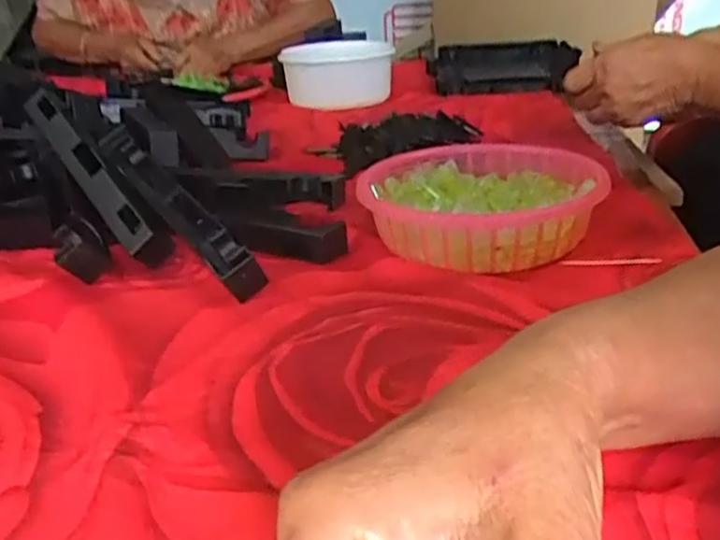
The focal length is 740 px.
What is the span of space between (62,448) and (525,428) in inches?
9.24

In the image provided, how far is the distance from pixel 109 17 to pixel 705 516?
3.994 ft

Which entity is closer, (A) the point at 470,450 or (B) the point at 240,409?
(A) the point at 470,450

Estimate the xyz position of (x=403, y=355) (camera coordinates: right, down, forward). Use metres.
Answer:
(0.023, 0.045, 0.391)

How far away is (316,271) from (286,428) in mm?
182

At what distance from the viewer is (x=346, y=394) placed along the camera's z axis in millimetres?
363

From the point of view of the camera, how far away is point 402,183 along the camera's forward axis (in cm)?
52.4

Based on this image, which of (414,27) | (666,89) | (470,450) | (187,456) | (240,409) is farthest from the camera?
(414,27)

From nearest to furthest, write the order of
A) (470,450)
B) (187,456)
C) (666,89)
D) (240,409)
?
(470,450), (187,456), (240,409), (666,89)

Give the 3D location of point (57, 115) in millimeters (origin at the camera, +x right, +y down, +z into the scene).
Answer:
(-228, -117, 557)

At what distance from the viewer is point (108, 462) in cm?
30.4

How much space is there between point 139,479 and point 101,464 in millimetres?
22

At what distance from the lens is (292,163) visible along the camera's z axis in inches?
31.47

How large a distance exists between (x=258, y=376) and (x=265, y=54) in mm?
1065

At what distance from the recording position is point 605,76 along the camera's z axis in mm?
674

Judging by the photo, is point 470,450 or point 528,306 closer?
point 470,450

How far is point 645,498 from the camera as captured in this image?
281 mm

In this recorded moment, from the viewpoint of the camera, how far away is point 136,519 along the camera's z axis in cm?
27.7

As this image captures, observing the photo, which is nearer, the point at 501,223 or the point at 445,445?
the point at 445,445

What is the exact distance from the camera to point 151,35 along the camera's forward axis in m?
1.22

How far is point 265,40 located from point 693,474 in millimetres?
1194

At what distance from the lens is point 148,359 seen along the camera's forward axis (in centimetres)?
39.2

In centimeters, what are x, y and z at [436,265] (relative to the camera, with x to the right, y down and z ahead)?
(5.1, -0.3, 49.0)
